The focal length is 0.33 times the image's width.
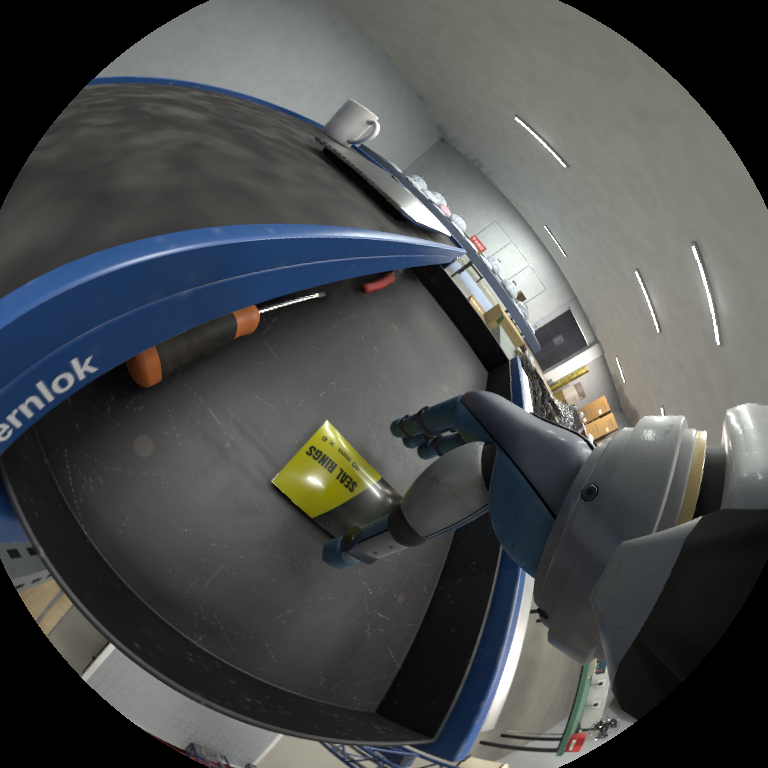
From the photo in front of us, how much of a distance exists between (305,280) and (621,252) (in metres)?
5.30

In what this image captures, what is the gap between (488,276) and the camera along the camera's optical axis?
15.147ft

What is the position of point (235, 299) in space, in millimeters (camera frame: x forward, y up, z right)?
(78, 31, -54)

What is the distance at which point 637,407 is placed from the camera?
19.421 feet

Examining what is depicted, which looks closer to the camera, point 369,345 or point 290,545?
point 290,545

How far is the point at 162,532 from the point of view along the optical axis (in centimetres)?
7.9

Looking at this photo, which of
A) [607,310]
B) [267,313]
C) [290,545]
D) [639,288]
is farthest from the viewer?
[607,310]

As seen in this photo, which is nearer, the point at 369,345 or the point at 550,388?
the point at 369,345

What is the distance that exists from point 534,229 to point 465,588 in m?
11.38

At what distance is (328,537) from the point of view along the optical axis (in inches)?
5.75

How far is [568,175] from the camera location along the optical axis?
7.941 feet

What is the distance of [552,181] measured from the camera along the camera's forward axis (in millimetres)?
3136

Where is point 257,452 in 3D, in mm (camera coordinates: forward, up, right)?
(143, -43, -80)

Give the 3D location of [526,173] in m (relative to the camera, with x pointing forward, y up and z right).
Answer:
(3.935, 5.073, 3.434)

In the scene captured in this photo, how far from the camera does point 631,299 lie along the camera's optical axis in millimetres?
3200

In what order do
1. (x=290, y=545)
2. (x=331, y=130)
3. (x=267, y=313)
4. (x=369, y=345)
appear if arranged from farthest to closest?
1. (x=331, y=130)
2. (x=369, y=345)
3. (x=267, y=313)
4. (x=290, y=545)

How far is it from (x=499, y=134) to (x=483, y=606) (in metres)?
6.84

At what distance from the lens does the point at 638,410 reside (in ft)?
19.33

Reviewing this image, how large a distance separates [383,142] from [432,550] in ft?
33.99

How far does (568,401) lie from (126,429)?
12.56 meters

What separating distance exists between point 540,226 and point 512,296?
4444 mm

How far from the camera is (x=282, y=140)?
0.15 meters

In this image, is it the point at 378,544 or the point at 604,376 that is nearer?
the point at 378,544
